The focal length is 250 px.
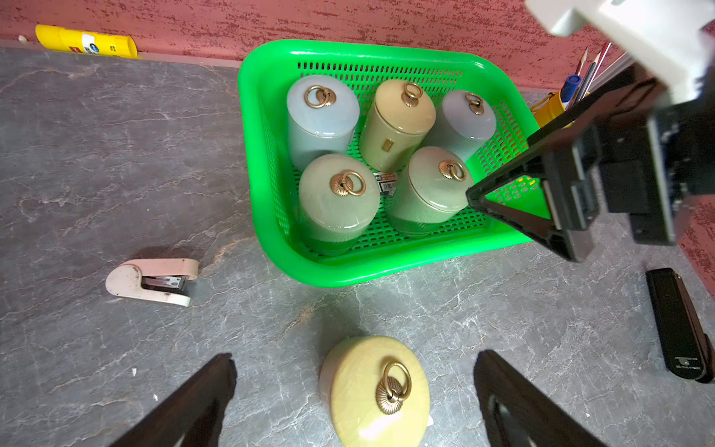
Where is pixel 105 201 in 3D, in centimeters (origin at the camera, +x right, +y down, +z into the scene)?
(-26.7, -2.1, 26.9)

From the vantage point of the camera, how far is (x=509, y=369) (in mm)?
80

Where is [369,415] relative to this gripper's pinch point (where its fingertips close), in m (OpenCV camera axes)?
(0.011, 0.076, 0.080)

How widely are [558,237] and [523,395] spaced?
106 mm

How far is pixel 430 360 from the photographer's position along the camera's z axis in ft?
0.957

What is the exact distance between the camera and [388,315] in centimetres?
29.9

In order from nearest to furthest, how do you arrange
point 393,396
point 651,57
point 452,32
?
point 651,57, point 393,396, point 452,32

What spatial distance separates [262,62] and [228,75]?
0.140m

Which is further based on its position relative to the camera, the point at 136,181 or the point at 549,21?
the point at 136,181

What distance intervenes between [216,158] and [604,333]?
1.933 feet

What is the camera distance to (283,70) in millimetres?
292

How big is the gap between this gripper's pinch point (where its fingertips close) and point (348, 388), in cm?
10.6

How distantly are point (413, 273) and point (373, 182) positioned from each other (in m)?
0.140

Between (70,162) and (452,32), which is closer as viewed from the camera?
(70,162)

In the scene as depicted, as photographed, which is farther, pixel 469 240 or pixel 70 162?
pixel 70 162

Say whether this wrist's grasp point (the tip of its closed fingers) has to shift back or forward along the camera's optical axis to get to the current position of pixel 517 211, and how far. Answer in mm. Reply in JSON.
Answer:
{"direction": "forward", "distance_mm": 77}

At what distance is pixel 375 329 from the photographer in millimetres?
290

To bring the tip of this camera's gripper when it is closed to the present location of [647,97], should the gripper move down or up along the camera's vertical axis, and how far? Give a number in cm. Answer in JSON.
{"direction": "up", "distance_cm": 10.6}

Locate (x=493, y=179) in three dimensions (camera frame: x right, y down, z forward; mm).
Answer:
(92, -26, 167)

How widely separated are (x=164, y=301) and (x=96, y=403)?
0.298 feet

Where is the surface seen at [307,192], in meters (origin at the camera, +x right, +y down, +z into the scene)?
(-0.043, -0.025, 0.230)

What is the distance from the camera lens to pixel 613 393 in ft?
1.099

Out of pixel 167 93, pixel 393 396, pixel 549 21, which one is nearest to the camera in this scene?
pixel 549 21

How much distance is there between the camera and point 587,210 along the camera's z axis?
12.7 cm

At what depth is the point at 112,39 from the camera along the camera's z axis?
0.338 metres

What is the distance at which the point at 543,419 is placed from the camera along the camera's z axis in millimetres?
63

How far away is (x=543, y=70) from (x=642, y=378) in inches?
22.27
